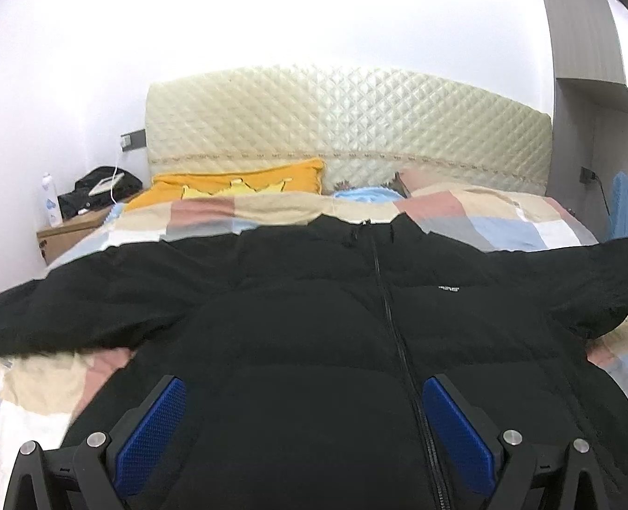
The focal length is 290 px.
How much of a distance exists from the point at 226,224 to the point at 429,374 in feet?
1.809

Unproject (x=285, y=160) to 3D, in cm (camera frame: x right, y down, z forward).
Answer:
(-10.0, -34.1, 98.2)

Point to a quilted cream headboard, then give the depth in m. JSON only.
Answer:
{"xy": [356, 122], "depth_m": 0.939}

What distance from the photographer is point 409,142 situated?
3.126ft

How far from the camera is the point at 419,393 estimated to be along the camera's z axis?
0.672 ft

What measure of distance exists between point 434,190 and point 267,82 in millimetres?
674

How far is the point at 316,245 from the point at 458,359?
27.7 cm

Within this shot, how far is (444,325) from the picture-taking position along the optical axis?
0.291m

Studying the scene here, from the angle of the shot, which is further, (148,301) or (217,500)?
(148,301)

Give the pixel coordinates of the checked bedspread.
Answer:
(30, 415)

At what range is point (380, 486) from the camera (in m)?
0.125

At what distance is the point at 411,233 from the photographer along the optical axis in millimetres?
480

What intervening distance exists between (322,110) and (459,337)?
0.894 metres

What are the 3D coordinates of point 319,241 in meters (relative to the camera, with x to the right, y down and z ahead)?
(0.009, -0.022, 0.466)

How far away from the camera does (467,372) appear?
21.8cm

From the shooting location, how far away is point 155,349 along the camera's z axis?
257mm

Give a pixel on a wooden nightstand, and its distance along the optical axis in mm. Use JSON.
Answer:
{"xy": [68, 234], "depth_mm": 763}

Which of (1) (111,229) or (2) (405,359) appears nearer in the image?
(2) (405,359)

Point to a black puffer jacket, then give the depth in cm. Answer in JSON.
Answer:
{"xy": [310, 332], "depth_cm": 27.5}

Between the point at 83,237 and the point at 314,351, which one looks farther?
the point at 83,237

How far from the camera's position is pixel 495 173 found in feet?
3.164

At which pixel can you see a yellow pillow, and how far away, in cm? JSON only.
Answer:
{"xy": [235, 187], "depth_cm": 76.6}
